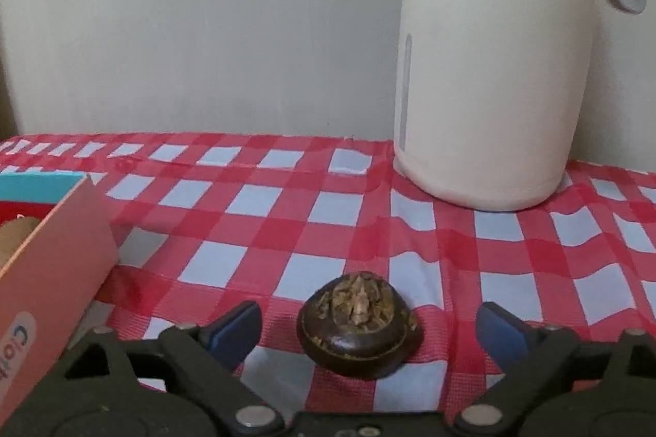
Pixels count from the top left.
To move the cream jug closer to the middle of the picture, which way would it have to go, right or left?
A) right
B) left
B
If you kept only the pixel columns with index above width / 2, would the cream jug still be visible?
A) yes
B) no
A
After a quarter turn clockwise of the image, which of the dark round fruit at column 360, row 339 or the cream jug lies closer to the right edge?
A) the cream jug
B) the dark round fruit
A
